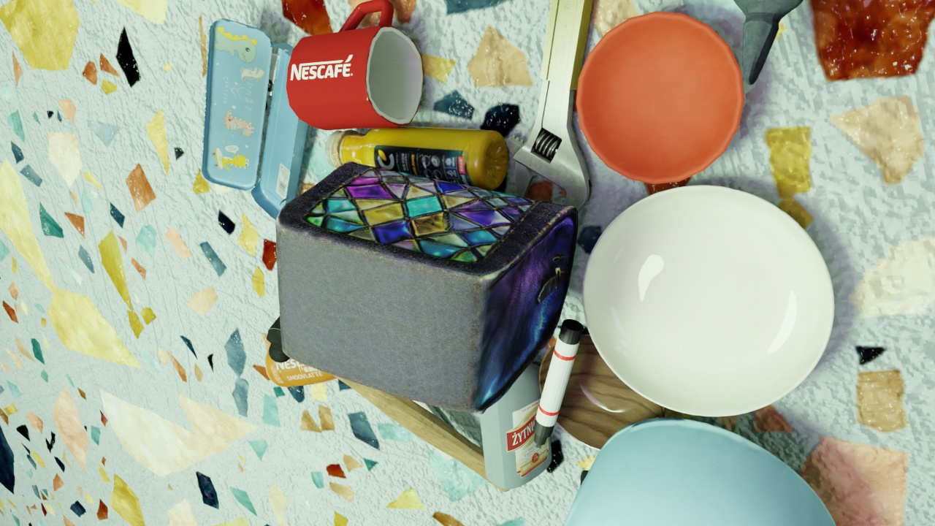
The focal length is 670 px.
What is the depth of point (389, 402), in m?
0.69
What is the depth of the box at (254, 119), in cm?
73.0
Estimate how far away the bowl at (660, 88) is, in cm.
49.8
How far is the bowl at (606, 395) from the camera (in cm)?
61.4
